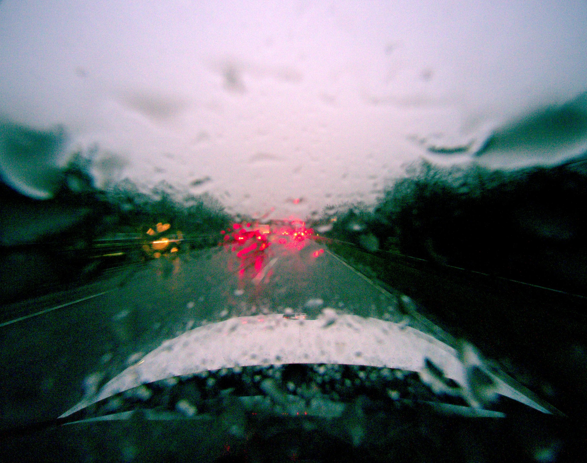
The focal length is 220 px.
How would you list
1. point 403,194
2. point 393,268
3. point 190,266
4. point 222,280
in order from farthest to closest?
point 403,194 > point 190,266 > point 393,268 > point 222,280

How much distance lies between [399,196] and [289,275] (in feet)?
87.7

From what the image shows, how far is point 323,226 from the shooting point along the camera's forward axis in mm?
22032

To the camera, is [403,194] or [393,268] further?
[403,194]

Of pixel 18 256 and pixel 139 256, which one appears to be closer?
pixel 18 256

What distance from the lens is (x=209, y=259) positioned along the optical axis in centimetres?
2249

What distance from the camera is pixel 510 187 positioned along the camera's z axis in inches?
436

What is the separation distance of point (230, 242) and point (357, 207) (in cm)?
1260

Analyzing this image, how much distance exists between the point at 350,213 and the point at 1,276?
20876 millimetres

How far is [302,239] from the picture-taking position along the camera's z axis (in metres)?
35.6

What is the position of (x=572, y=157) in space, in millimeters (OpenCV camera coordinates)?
(13971, -3654, 11168)

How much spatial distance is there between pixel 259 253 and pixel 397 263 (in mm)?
9590

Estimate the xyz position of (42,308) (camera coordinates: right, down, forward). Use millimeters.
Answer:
(-5194, 1577, 4476)

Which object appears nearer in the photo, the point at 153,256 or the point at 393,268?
the point at 393,268

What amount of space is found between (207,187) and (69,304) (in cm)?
1903

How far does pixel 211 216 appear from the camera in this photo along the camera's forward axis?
896 inches

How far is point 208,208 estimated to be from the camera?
22617 millimetres

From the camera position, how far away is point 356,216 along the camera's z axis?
2145 cm

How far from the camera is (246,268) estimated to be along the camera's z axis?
15.0m

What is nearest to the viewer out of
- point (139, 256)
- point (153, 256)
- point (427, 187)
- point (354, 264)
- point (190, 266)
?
point (354, 264)

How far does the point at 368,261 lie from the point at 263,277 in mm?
5268

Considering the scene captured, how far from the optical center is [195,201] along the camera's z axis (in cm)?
2210

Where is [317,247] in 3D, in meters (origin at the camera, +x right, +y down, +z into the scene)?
(1.97, 1.72, 21.89)
